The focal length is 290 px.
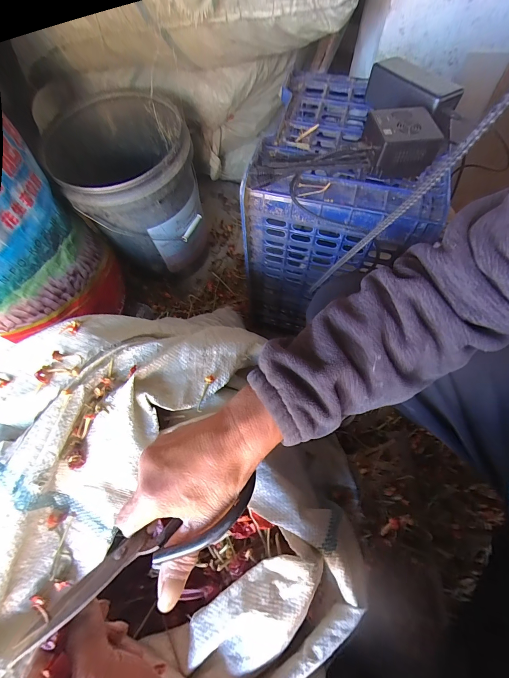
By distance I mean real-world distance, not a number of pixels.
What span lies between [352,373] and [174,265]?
70.2 cm

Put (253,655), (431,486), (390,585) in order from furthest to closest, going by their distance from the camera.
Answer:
(431,486)
(390,585)
(253,655)

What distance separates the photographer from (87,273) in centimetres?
62.5

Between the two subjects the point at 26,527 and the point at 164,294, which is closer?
the point at 26,527

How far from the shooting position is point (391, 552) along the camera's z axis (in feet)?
1.510

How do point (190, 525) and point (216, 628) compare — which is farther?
point (216, 628)

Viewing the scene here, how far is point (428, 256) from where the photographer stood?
24.1cm

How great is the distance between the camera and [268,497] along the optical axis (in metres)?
0.301

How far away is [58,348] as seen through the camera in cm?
38.4

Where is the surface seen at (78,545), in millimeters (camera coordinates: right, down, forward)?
(-199, 233, 332)

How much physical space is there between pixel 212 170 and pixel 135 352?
0.677m

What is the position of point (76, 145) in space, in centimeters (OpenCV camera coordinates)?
(-40.2, -43.7, 66.4)

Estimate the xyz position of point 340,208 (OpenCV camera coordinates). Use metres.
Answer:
(0.118, -0.179, 0.400)

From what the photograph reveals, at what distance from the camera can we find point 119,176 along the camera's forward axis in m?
0.772

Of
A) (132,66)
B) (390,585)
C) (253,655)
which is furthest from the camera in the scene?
(132,66)

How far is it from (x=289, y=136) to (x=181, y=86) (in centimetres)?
43.8

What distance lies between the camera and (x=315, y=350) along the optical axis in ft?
0.807

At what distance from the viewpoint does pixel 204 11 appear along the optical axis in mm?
527

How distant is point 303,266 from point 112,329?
332 mm

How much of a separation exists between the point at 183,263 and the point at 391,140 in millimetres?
601

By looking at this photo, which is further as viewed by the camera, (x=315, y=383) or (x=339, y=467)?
(x=339, y=467)

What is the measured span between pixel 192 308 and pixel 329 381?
63.7 cm

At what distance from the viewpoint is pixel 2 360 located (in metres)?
0.402
